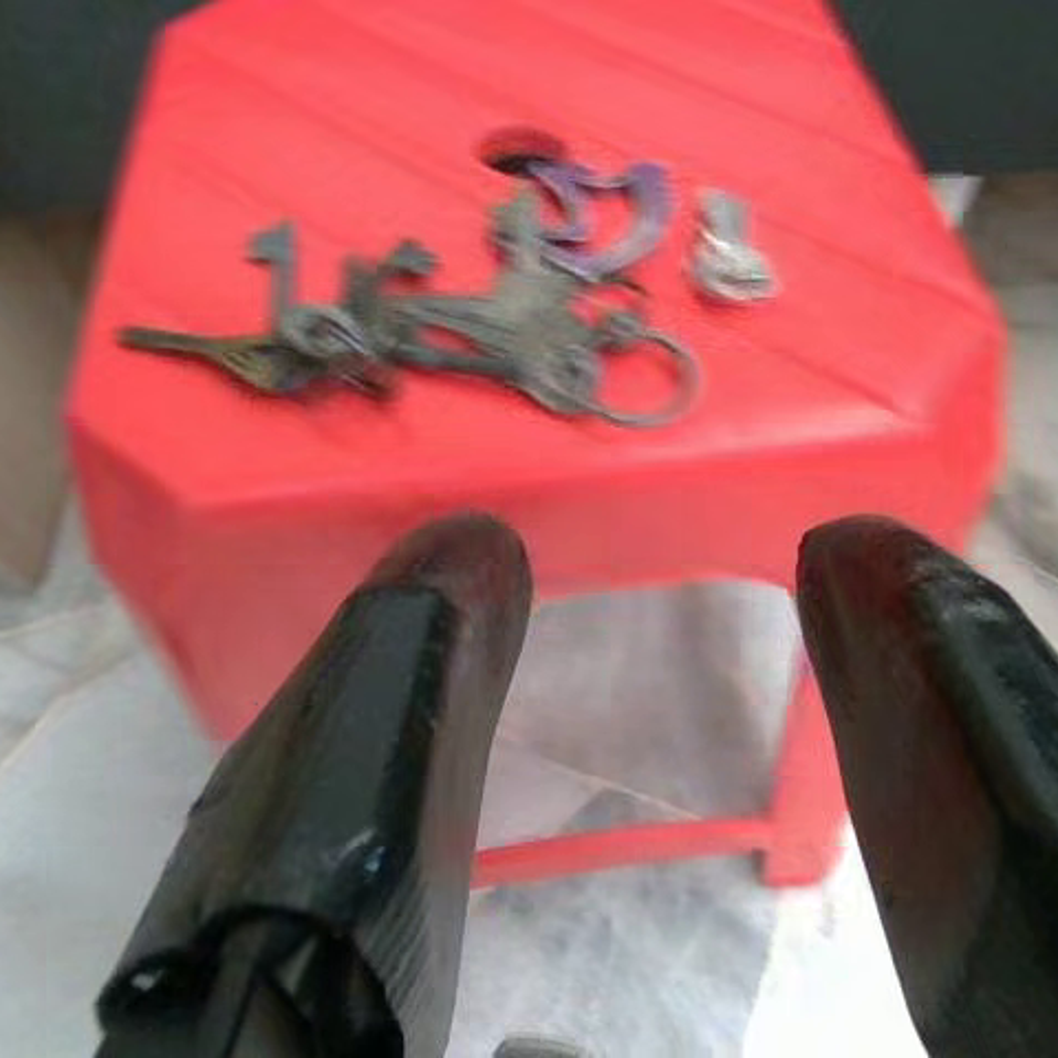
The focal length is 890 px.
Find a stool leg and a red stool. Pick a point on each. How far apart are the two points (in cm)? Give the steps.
Stool leg: at (810, 799), depth ≈ 44.9 cm
Red stool: at (338, 115), depth ≈ 28.6 cm
Difference across the image ≈ 33.1 cm
Depth difference = 44.9 - 28.6 = 16.3 cm
Total distance = √(difference across the image² + depth difference²) = √(33.1² + 16.3²) = 36.9 cm
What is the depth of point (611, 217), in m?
0.253
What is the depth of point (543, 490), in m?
0.208
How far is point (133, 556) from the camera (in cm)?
21.9
